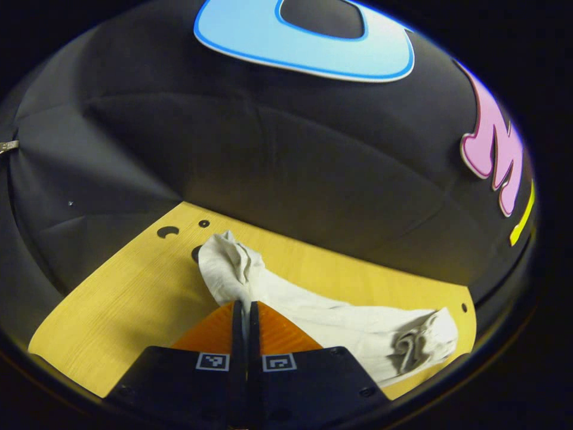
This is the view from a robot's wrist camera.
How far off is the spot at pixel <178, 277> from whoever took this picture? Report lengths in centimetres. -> 24.6
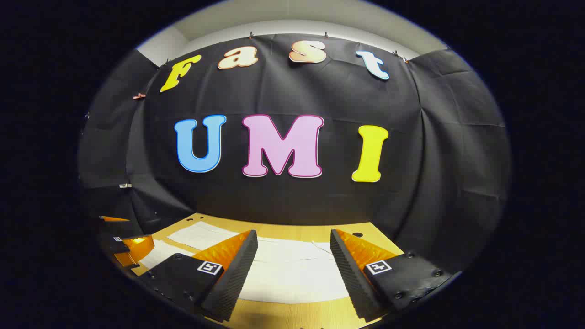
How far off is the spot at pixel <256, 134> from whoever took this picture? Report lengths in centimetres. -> 58.6
